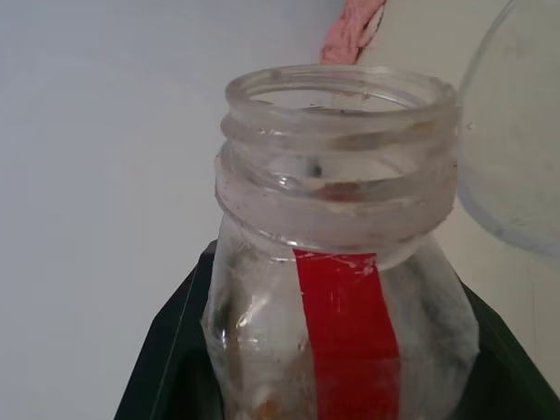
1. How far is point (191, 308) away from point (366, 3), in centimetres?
66.7
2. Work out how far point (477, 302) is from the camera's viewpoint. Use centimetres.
7.4
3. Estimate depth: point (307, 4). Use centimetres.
80.7
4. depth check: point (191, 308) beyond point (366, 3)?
No
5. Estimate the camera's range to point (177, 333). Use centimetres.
6.3
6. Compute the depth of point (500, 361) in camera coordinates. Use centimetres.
6.4
